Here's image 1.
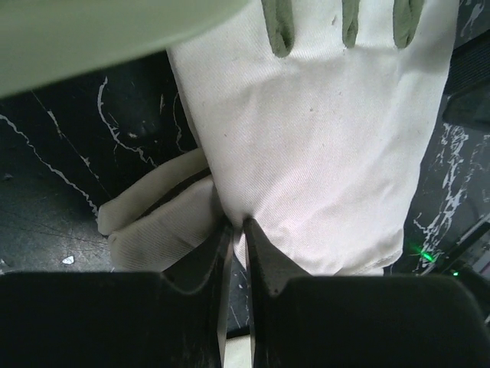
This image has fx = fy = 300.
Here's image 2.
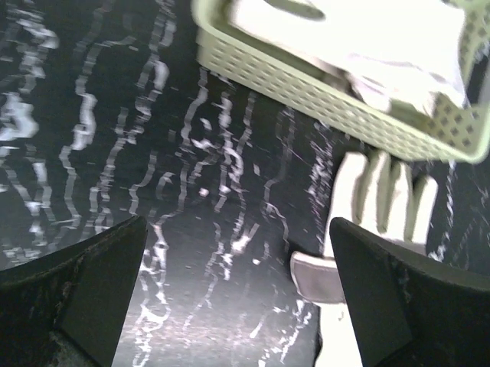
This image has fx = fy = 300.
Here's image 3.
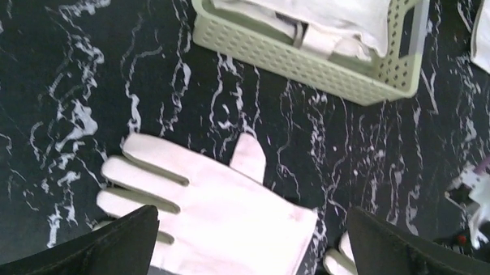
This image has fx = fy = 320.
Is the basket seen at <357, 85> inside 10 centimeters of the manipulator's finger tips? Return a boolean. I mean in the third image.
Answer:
False
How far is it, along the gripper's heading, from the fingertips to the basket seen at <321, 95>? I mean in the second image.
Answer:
15.1 centimeters.
